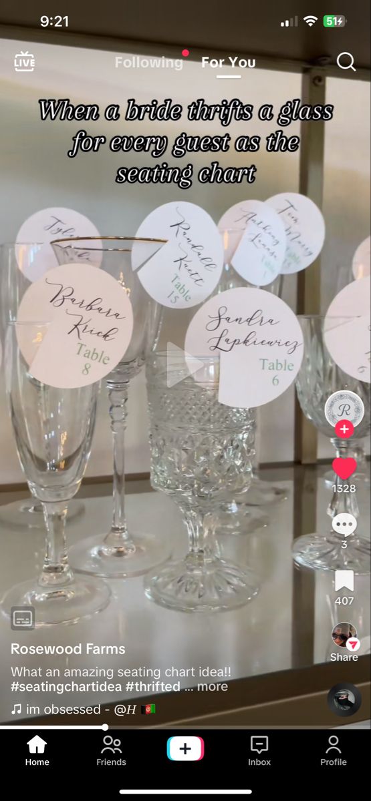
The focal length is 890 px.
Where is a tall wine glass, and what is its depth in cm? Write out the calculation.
Location: (143, 340)
Edges: (119, 236), (121, 575)
Size in the image = sqrt((121 - 119)^2 + (575 - 236)^2) = 339 px
True size: about 23.0 cm
Depth = focal length * true size / size in the image = 890 * 23.0 / 339 = 60.4 cm
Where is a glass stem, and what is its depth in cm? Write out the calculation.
Location: (119, 464)
Edges: (117, 384), (119, 548)
Size in the image = sqrt((119 - 117)^2 + (548 - 384)^2) = 164 px
True size: about 11.4 cm
Depth = focal length * true size / size in the image = 890 * 11.4 / 164 = 61.9 cm
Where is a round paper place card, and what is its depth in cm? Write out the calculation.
Location: (75, 325)
Edges: (55, 386), (92, 265)
Size in the image = sqrt((92 - 55)^2 + (386 - 265)^2) = 127 px
True size: about 7.2 cm
Depth = focal length * true size / size in the image = 890 * 7.2 / 127 = 50.5 cm
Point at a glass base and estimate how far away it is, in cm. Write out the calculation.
Location: (200, 585)
Edges: (144, 585), (259, 587)
Size in the image = sqrt((259 - 144)^2 + (587 - 585)^2) = 115 px
True size: about 7.1 cm
Depth = focal length * true size / size in the image = 890 * 7.1 / 115 = 54.9 cm
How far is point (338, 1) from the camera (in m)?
0.528
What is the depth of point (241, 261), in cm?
68.4
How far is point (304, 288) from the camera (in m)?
0.631
